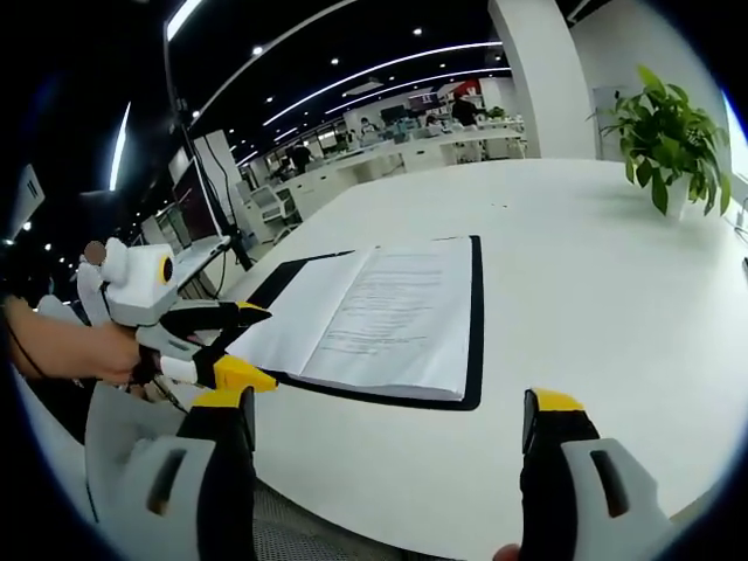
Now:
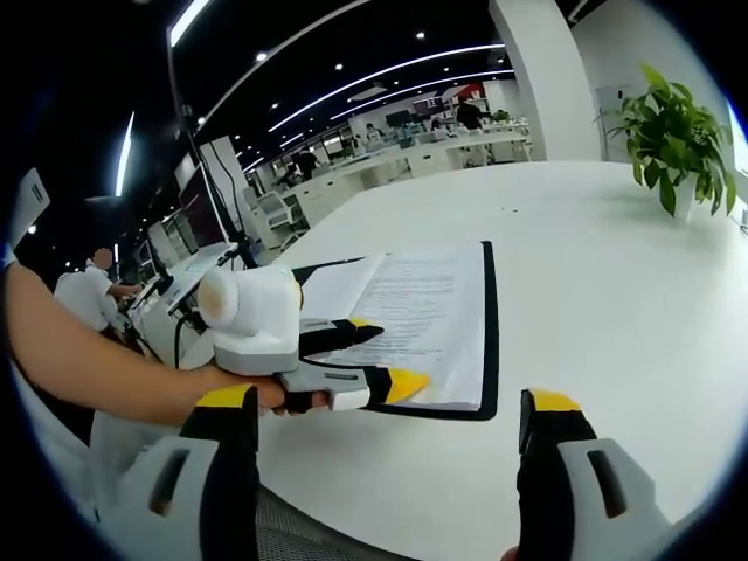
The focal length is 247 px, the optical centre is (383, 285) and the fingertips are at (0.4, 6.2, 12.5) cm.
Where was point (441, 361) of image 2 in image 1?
[425, 351]
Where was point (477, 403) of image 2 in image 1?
[460, 393]
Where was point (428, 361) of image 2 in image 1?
[413, 351]
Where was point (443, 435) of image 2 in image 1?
[428, 424]
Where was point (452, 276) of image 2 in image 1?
[440, 269]
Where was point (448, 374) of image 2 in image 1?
[433, 364]
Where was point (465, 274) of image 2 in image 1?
[453, 267]
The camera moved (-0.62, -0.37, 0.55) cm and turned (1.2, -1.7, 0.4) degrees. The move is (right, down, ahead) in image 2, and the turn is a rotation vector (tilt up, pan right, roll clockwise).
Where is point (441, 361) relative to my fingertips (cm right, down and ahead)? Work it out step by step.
In image 1: (425, 351)
Lens distortion: small
Corrected for the turn = (425, 351) rotated by (-1.2, 1.7, -0.4) degrees = (433, 357)
Parallax in x = 433 - 441 = -8 px, too small to triangulate
Depth by eye: about 23.5 cm
Right of the camera: about 5.8 cm
Down from the camera: about 7.6 cm
Offset = (right, down, depth) - fingertips = (5.8, 7.6, 23.5) - (0.4, 6.2, 12.5) = (5.4, 1.4, 11.0) cm
Is that point where the fingertips would close? no
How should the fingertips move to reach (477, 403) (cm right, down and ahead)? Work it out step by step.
In image 1: (460, 393)
Lens distortion: too large to triangulate
Depth by eye: about 18.7 cm
Right of the camera: about 8.2 cm
Down from the camera: about 10.3 cm
Offset = (right, down, depth) - fingertips = (8.2, 10.3, 18.7) - (0.4, 6.2, 12.5) = (7.8, 4.1, 6.2) cm
Is that point where the fingertips would close? no
